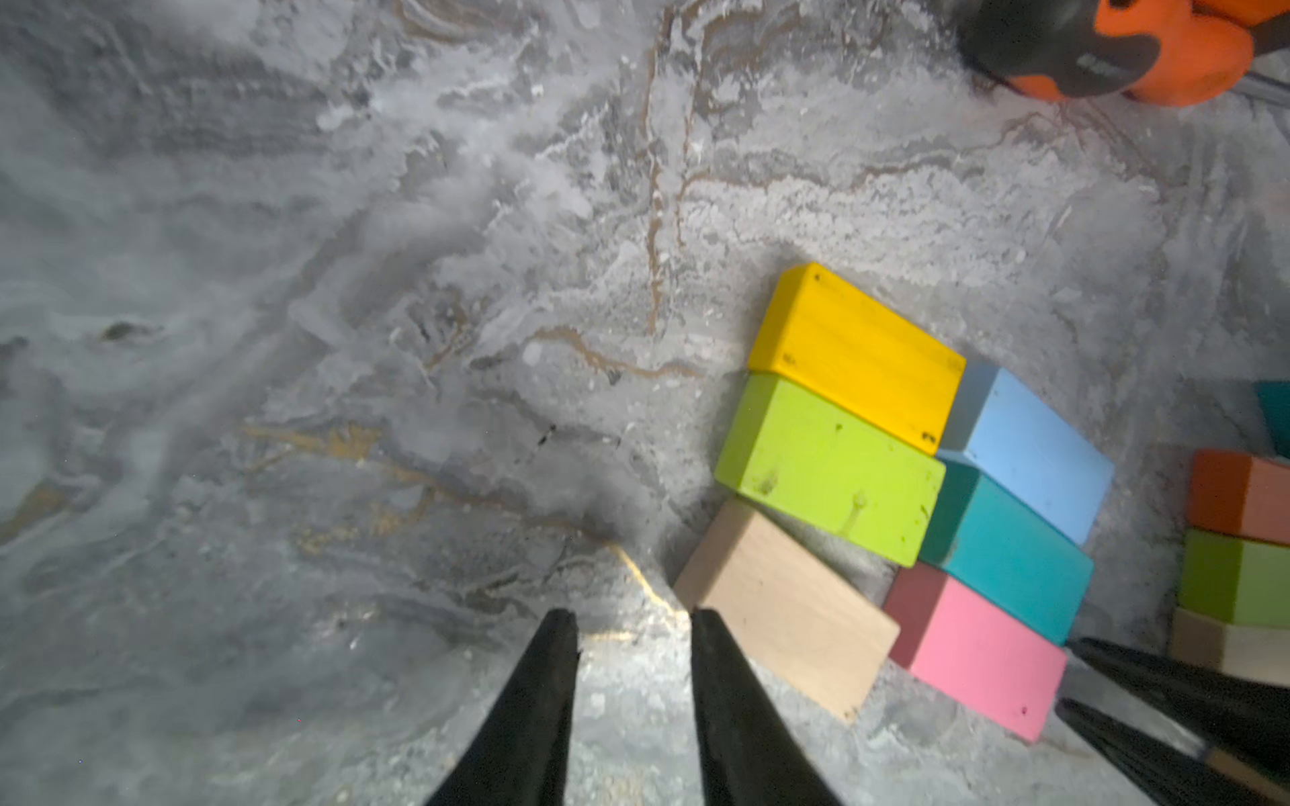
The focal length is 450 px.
Give me the depth of the yellow block located at (835, 342). Use mm. Just the number.
Answer: 118
In the real world, how wide is the green block located at (808, 460) in mm? Just the number.
Answer: 29
Depth reading at the green block located at (808, 460) in mm? Just the number.
Answer: 116
How much jaw opening does the yellow block located at (835, 342) require in mm? Just the number.
Answer: 28
